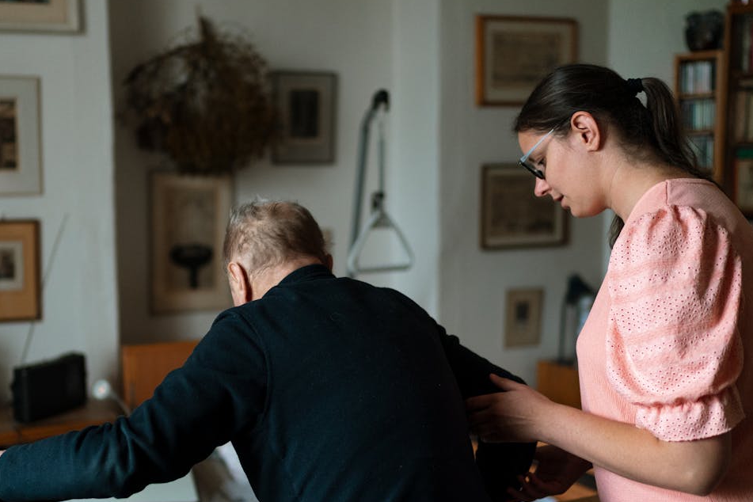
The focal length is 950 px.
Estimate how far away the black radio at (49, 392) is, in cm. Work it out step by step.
Opposite edges: (10, 388), (87, 388)
Actual size ≈ 30.4 cm
Size in the image = 87 - 10 = 77 px
Distance = focal length * actual size / size in the image = 950 * 30.4 / 77 = 375.1 cm
